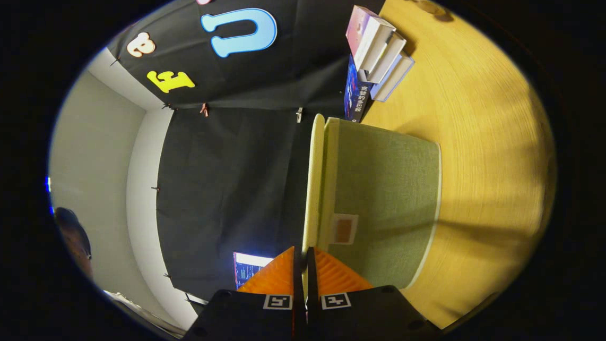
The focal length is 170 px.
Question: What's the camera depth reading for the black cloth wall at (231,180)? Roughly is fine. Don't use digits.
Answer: forty inches

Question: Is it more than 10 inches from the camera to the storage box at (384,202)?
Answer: no

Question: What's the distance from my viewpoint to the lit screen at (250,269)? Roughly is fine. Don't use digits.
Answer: thirty-three inches

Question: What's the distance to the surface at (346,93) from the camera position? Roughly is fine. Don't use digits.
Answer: twenty-two inches

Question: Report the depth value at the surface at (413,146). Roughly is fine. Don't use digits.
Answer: seven inches

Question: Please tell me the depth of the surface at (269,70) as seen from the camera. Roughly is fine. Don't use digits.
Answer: thirty-one inches

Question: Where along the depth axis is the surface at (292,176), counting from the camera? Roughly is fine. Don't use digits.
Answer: forty inches

